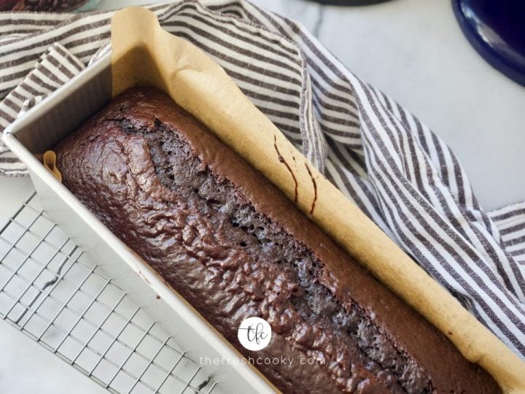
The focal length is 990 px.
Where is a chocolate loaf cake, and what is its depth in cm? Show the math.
Pixel: (253, 256)
Edges: (82, 128), (497, 391)
Span in the image = √((497 − 82)² + (391 − 128)²) = 491 px
Real span ≈ 30.0 cm
Depth = focal length × real span ÷ span in the image = 990 × 30.0 ÷ 491 = 60.5 cm
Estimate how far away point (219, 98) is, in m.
0.631
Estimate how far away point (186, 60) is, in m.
0.632
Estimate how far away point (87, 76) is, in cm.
61.8
